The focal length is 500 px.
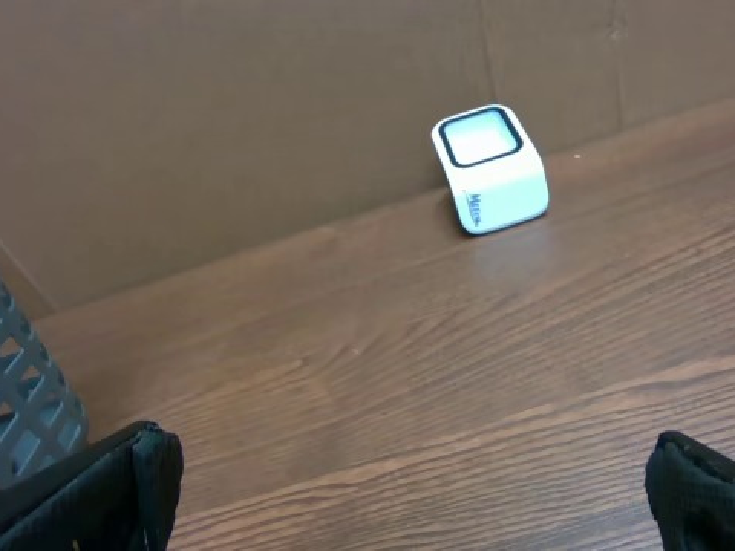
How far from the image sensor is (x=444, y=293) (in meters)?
0.429

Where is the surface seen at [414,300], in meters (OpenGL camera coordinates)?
(0.042, -0.022, -0.433)

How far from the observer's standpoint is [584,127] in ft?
1.938

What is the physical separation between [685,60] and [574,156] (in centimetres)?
17.3

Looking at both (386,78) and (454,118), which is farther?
(386,78)

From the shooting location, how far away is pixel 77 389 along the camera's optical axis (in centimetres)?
49.7

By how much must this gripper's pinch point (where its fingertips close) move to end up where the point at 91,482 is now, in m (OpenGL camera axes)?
(-0.048, 0.003, 0.018)

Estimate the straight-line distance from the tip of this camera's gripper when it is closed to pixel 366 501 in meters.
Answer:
0.212

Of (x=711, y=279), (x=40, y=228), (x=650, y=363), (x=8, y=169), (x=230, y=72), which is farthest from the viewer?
(x=40, y=228)

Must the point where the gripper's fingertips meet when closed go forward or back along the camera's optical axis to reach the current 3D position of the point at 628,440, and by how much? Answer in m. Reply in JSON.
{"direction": "forward", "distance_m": 0.162}

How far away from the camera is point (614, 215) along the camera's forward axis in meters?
0.441

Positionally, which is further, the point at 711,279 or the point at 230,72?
the point at 230,72

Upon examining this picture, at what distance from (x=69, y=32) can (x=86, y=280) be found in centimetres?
31.1

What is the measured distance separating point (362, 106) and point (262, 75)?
11.4cm

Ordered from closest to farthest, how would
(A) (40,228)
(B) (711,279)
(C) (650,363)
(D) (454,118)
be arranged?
1. (C) (650,363)
2. (B) (711,279)
3. (D) (454,118)
4. (A) (40,228)

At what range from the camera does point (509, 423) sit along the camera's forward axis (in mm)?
293

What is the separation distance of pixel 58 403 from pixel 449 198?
42.3 cm

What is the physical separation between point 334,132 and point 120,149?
252mm

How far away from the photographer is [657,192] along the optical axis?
44.9 cm

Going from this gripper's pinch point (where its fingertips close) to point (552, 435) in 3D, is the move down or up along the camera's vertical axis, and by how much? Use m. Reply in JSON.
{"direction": "down", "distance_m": 0.058}

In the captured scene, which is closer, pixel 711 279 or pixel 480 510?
pixel 480 510

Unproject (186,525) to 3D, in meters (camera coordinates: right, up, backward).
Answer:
(-0.111, -0.154, -0.314)

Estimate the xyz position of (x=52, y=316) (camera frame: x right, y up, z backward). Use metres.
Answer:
(-0.404, -0.052, -0.673)

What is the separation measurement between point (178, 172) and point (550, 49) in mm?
460

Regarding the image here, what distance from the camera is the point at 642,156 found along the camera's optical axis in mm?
516

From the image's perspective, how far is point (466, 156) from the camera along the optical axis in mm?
484

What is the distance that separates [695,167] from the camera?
462mm
